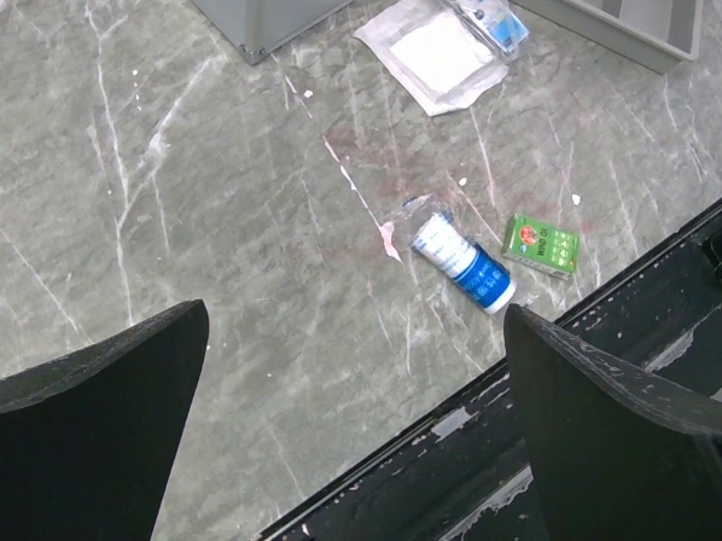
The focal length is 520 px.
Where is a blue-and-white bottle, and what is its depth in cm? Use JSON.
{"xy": [463, 269], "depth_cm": 37.6}
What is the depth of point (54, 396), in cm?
8.0
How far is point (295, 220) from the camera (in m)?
0.382
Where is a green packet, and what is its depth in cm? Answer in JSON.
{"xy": [541, 243], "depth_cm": 40.8}
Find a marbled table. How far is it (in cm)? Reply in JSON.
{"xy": [106, 203], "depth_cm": 35.1}
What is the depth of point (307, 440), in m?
0.344
